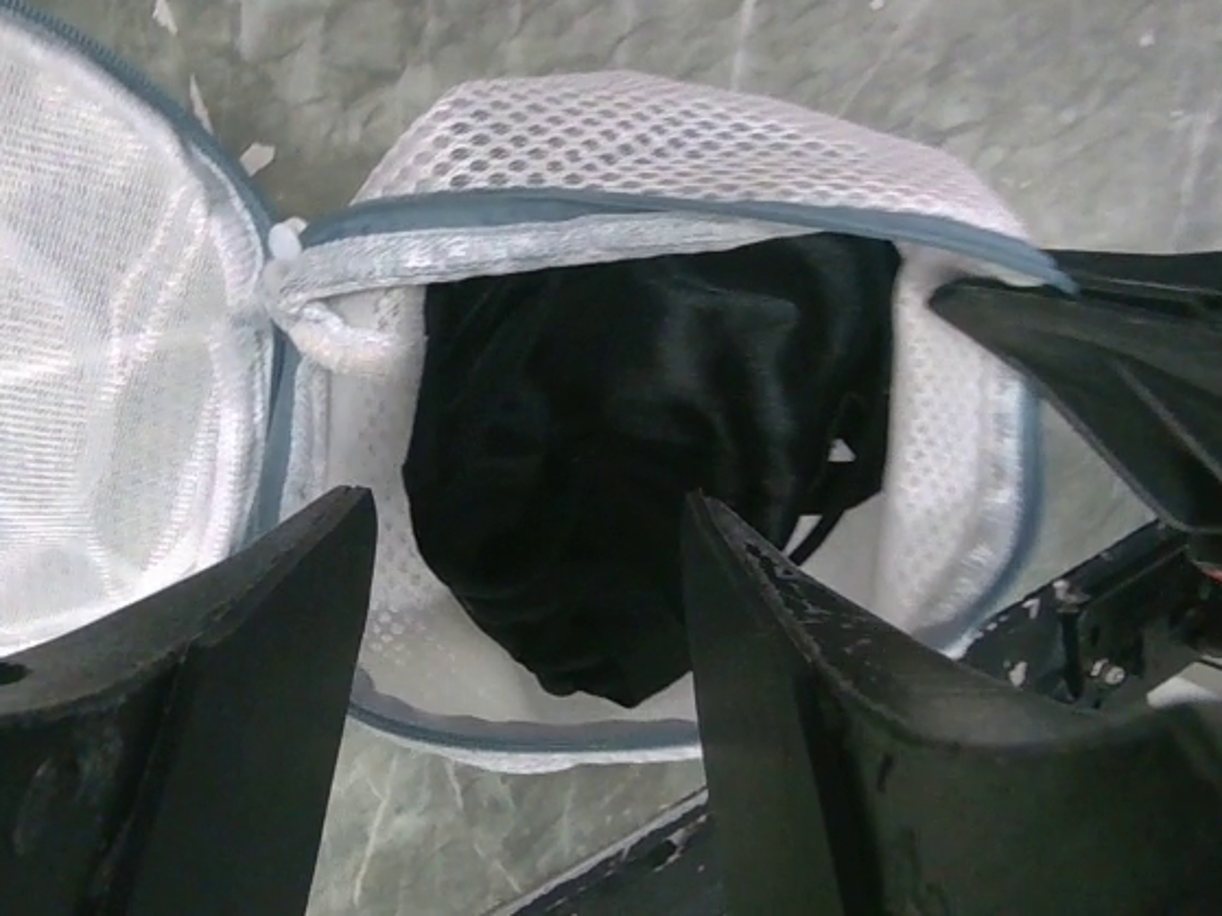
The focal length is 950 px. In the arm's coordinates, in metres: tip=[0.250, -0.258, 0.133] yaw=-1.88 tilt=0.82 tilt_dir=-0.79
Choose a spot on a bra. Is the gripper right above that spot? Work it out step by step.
Bra: pixel (626, 436)
Spot straight below the gripper: (440, 449)
Gap right in the image ≈ 0.044 m
Gap up in the image ≈ -0.002 m
Image right, in the arm's axes = (cos(yaw), sin(yaw)) = (cos(-1.88), sin(-1.88)) = (-0.304, -0.953)
Image up, in the arm's axes = (-sin(yaw), cos(yaw)) = (0.953, -0.304)
Move = gap right × image right + gap up × image up = 0.044 × (-0.304, -0.953) + (-0.002) × (0.953, -0.304) = (-0.015, -0.041) m
New position = tip + move = (0.250, -0.258) + (-0.015, -0.041) = (0.235, -0.299) m
Length of the move = √((-0.015)² + (-0.041)²) = 0.044 m
Lined up (within 0.02 m)? 0.044 ≥ 0.02, so no
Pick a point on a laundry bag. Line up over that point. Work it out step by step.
Laundry bag: pixel (650, 138)
Spot straight below the gripper: (440, 449)
Gap right in the image ≈ 0.030 m
Gap up in the image ≈ 0.059 m
Image right, in the arm's axes = (cos(yaw), sin(yaw)) = (cos(-1.88), sin(-1.88)) = (-0.304, -0.953)
Image up, in the arm's axes = (-sin(yaw), cos(yaw)) = (0.953, -0.304)
Move = gap right × image right + gap up × image up = 0.030 × (-0.304, -0.953) + 0.059 × (0.953, -0.304) = (0.047, -0.047) m
New position = tip + move = (0.250, -0.258) + (0.047, -0.047) = (0.297, -0.305) m
Length of the move = √(0.047² + (-0.047)²) = 0.066 m
Already lined up (within 0.02 m)? 0.066 ≥ 0.02, so no
